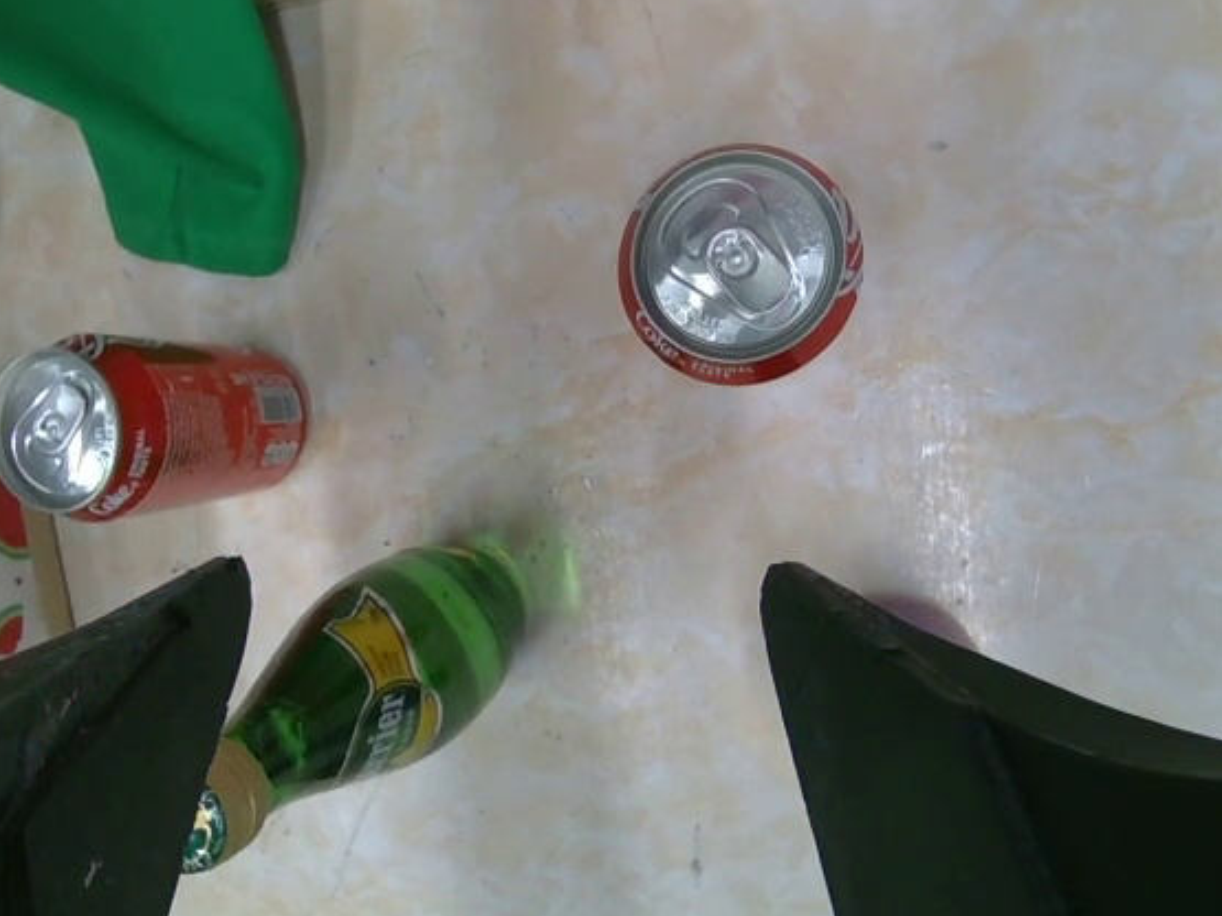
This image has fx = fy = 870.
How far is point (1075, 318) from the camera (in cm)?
30.1
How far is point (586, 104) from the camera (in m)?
0.342
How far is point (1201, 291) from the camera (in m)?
0.291
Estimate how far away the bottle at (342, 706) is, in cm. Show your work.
True size ≈ 5.0 cm
Endpoints: (300, 623), (377, 773)
Size in the image = √((377 − 300)² + (773 − 623)²) = 169 px
Depth = focal length × true size / size in the image = 870 × 5.0 / 169 = 25.7 cm
